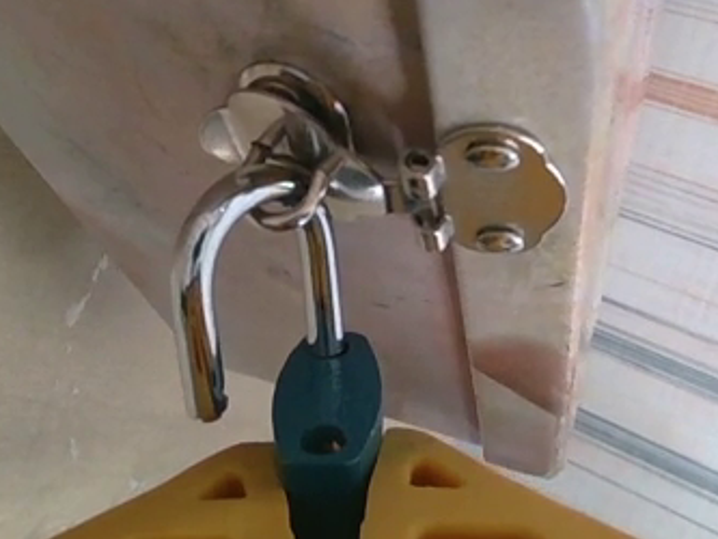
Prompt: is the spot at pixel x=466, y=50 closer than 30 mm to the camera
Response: no

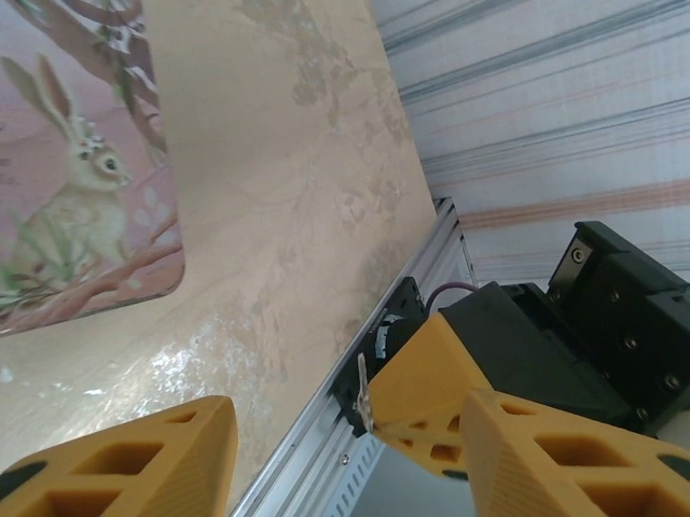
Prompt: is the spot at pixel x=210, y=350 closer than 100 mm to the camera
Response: no

